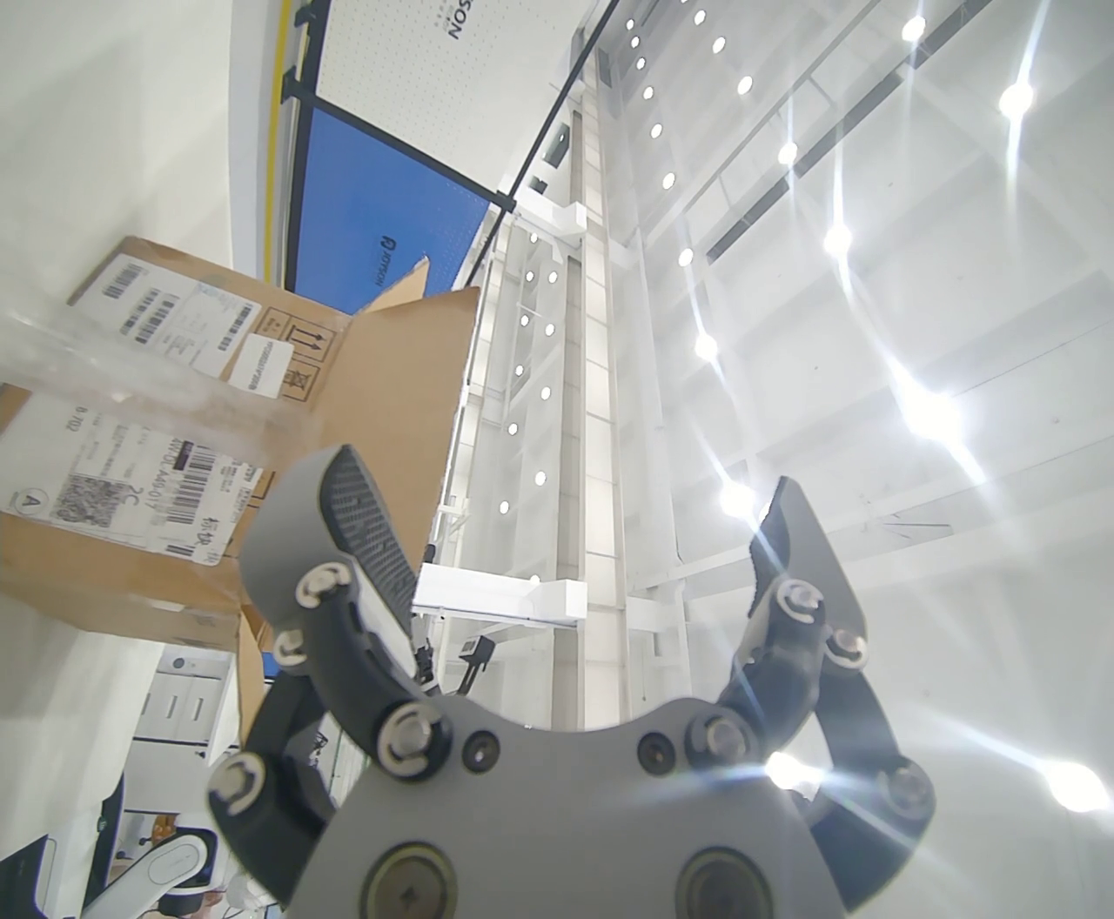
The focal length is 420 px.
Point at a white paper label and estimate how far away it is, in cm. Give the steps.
Pixel: (265, 358)
Endpoints: (238, 355), (284, 372)
Apparent size = sqrt((284 - 238)**2 + (372 - 355)**2) = 49 px
Physical size ~ 3.1 cm
Distance = focal length * physical size / apparent size = 420 * 3.1 / 49 = 26.6 cm
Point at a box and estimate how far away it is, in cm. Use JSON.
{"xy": [380, 374], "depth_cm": 28.2}
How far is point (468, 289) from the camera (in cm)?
30.0
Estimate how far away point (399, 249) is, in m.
2.497
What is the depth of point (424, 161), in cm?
203.9
